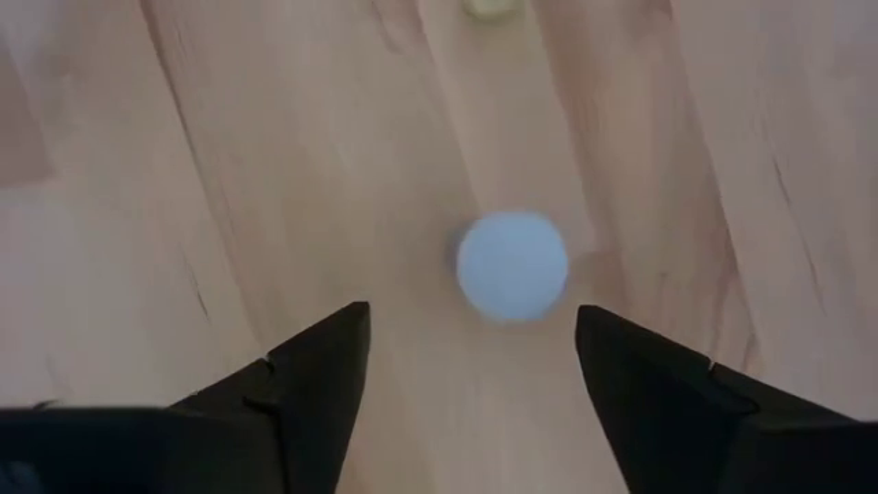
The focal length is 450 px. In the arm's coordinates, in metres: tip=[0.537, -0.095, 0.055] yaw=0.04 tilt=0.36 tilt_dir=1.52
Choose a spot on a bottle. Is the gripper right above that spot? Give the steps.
Bottle: at (512, 268)
Going straight down, the gripper lands at: (466, 305)
Offset right in the picture ≈ 0.005 m
Offset up in the picture ≈ 0.015 m
Picture right, in the arm's axes = (cos(yaw), sin(yaw)) = (cos(0.04), sin(0.04)) = (0.999, 0.040)
Picture up, in the arm's axes = (-sin(yaw), cos(yaw)) = (-0.040, 0.999)
Move = offset right × picture right + offset up × picture up = 0.005 × (0.999, 0.040) + 0.015 × (-0.040, 0.999) = (0.004, 0.015) m
Target = tip + move = (0.537, -0.095) + (0.004, 0.015) = (0.541, -0.080) m
Distance to move = √(0.004² + 0.015²) = 0.016 m
Lined up (within 0.02 m)? 0.016 < 0.02, so yes
